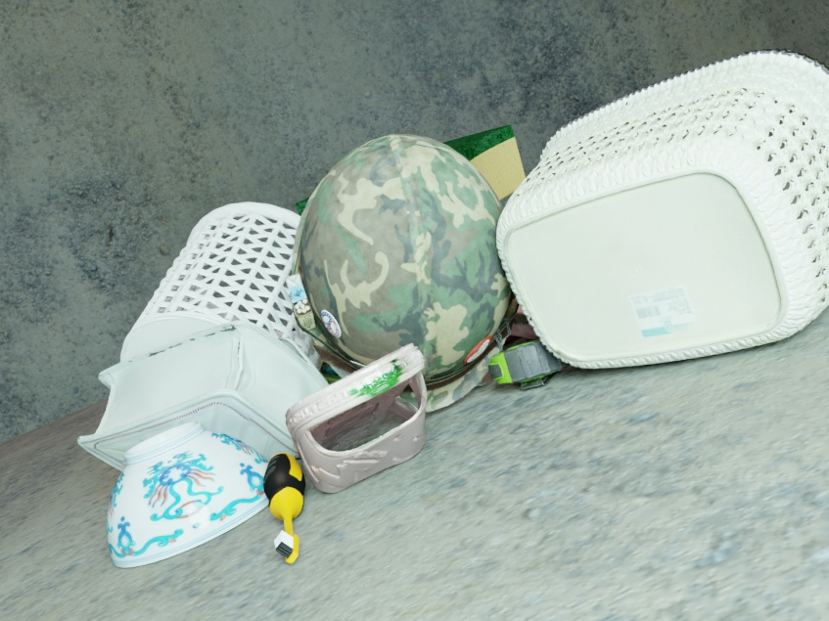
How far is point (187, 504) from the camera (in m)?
0.673
